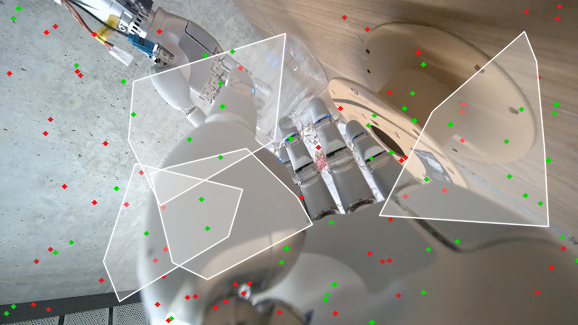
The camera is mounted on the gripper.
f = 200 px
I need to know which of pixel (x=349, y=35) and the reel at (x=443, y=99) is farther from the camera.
Pixel (x=349, y=35).
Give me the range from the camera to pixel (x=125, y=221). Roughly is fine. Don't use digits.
Nine hundred sixty-eight millimetres.
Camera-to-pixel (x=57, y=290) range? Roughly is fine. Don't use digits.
One thousand four millimetres.
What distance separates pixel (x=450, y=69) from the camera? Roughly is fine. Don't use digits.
One hundred seventy-seven millimetres.
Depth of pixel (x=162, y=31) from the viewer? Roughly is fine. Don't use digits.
Two hundred sixty-eight millimetres.
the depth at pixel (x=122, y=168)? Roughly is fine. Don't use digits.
Eight hundred eleven millimetres.
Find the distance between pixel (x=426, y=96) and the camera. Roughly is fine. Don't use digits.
Two hundred three millimetres.
